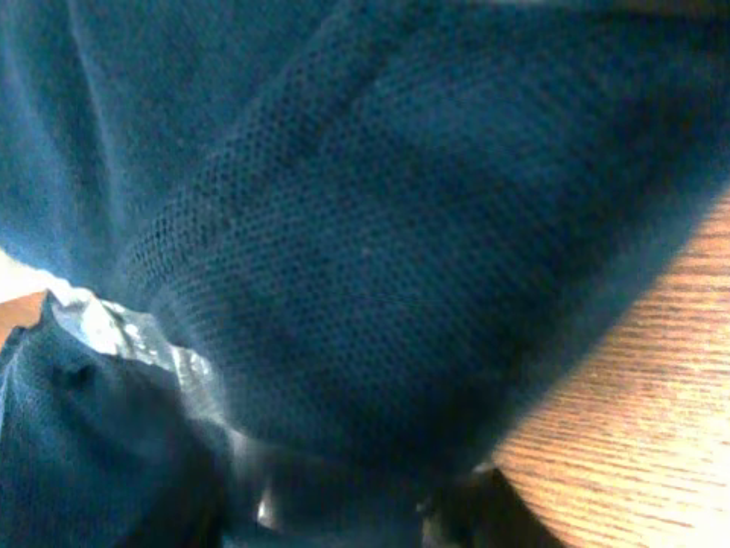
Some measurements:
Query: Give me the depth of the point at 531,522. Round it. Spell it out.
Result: seven centimetres
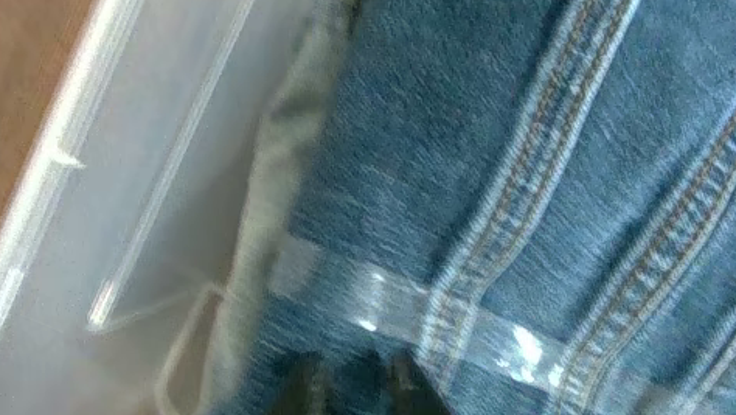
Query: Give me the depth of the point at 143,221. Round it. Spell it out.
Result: fifteen centimetres
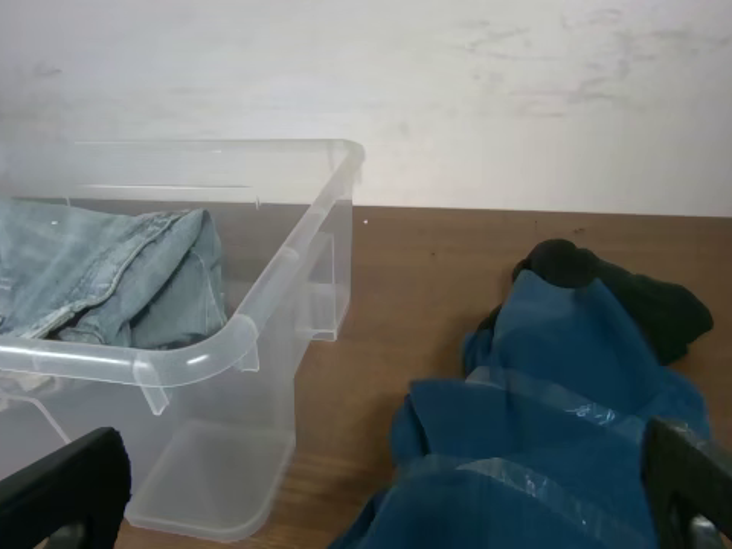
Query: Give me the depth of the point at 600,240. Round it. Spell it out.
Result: fifty-two centimetres
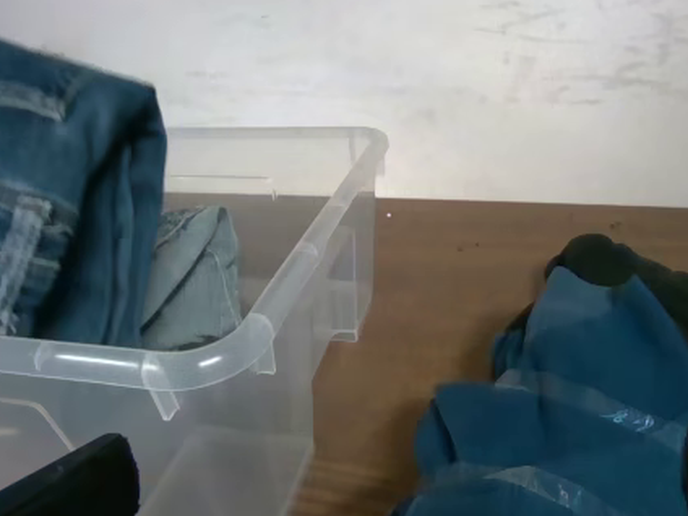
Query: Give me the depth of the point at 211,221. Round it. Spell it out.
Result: thirty-eight centimetres
